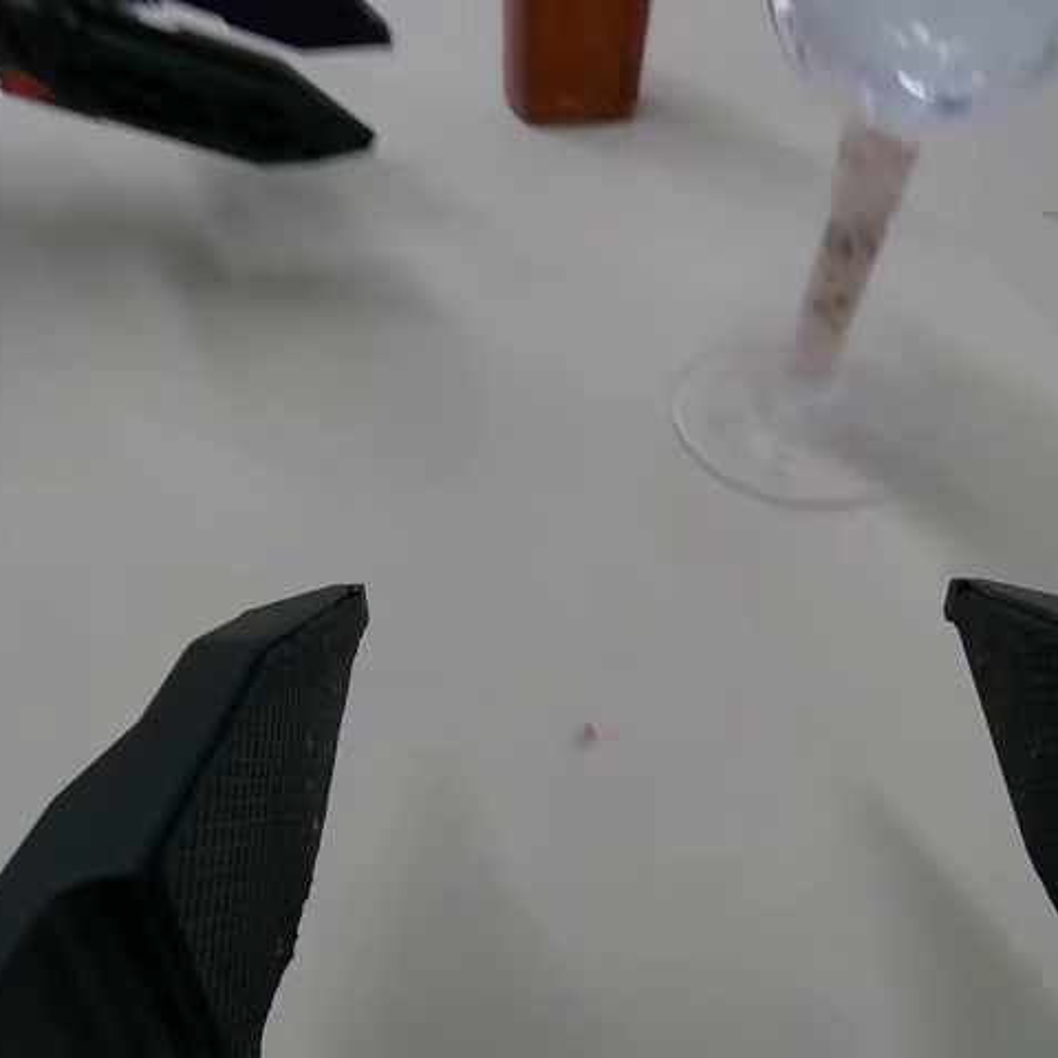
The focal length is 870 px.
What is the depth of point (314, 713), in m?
0.09
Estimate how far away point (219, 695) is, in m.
0.07
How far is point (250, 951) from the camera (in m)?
0.07
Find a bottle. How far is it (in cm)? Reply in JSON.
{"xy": [571, 49], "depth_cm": 34.8}
